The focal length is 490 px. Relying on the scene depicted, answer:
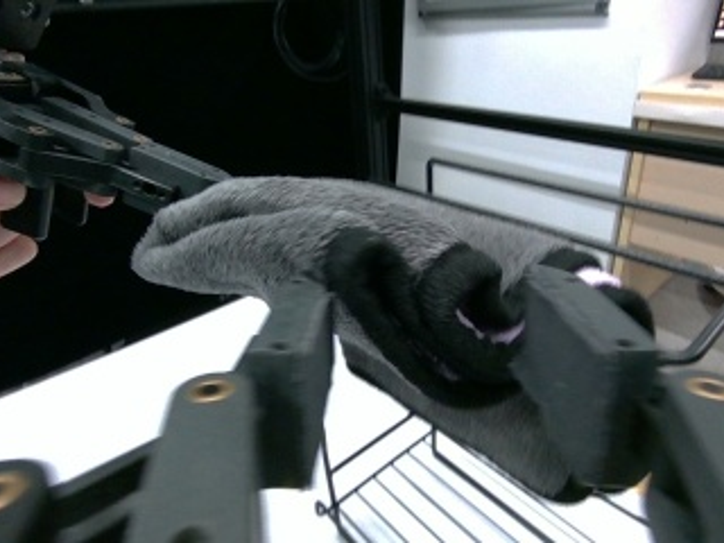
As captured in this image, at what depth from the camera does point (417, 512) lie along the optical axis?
382 millimetres

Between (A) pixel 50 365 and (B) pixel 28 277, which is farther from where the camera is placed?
(A) pixel 50 365

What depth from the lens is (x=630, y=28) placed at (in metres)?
1.16

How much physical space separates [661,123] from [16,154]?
135.2 centimetres

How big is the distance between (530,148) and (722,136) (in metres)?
0.51

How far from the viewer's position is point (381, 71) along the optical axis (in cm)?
148.8

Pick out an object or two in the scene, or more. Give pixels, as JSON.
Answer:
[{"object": "fluffy grey cloth", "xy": [283, 231]}, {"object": "black wire rack", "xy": [700, 222]}]

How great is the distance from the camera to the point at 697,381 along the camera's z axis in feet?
0.21

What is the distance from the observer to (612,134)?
3.165 feet

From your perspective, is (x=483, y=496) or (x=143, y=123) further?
(x=143, y=123)

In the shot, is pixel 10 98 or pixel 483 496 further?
pixel 483 496

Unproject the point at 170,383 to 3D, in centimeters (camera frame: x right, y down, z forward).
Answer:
(-20.7, 12.2, 54.7)

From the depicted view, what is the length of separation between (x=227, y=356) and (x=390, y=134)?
1185 mm

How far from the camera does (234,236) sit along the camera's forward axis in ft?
0.48

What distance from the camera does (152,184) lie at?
0.19 metres

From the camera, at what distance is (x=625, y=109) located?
1228mm

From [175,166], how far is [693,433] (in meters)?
0.18

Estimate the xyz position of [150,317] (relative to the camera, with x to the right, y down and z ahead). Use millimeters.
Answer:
(-649, 143, 1549)
